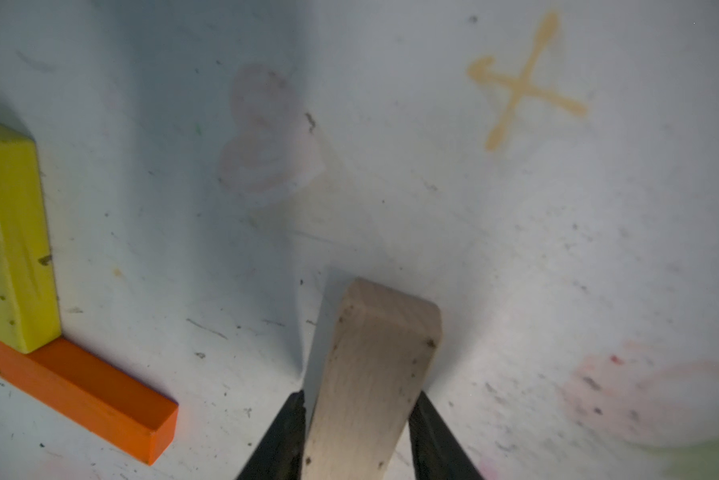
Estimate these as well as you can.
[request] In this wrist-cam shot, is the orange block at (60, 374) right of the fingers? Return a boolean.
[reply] False
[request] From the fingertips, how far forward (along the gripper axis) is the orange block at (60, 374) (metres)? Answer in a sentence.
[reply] Along where the gripper points, the separation between its tips and the orange block at (60, 374) is 0.021 m.
